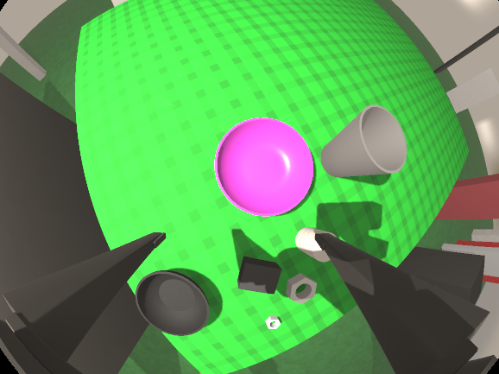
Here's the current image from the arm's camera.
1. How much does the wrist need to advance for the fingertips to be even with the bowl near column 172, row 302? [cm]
8.1 cm along the approach axis.
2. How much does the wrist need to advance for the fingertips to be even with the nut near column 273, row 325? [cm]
8.9 cm along the approach axis.
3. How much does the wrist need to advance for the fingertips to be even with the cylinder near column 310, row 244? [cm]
8.4 cm along the approach axis.
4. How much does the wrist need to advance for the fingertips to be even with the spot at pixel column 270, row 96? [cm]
18.4 cm along the approach axis.
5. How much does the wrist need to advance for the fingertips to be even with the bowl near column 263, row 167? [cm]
14.9 cm along the approach axis.
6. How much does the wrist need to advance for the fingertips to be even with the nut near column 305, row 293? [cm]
10.4 cm along the approach axis.
